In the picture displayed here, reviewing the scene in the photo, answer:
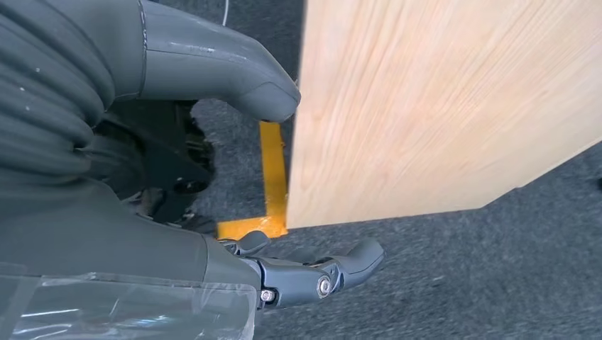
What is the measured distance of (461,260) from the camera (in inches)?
31.72

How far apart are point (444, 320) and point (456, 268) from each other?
139 millimetres

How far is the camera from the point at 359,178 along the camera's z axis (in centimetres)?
58.9

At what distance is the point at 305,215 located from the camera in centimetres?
73.8

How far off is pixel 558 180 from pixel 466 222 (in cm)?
36.2

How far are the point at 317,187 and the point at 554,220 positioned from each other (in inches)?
30.04

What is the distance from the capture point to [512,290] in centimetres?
77.9

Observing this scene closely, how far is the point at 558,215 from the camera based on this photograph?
2.903 ft

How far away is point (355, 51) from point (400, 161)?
28.5 centimetres

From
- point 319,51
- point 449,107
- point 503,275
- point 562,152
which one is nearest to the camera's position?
point 319,51

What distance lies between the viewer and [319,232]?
2.672ft

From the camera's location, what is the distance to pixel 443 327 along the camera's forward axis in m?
0.729

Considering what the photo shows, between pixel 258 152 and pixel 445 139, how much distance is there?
55.5 centimetres

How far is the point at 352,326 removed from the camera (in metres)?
0.718

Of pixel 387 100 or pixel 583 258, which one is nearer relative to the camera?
pixel 387 100

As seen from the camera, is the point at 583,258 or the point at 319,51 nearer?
the point at 319,51

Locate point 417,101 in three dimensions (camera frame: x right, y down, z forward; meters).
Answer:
(0.151, -0.094, 0.395)

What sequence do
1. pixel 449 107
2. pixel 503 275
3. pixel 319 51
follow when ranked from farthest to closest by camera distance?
1. pixel 503 275
2. pixel 449 107
3. pixel 319 51

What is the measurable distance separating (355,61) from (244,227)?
0.587m

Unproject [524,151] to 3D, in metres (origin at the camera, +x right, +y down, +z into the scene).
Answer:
(0.424, -0.042, 0.573)

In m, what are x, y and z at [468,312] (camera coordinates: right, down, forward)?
(0.417, 0.343, 0.747)

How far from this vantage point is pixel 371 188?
25.22 inches

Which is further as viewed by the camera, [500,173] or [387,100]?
[500,173]
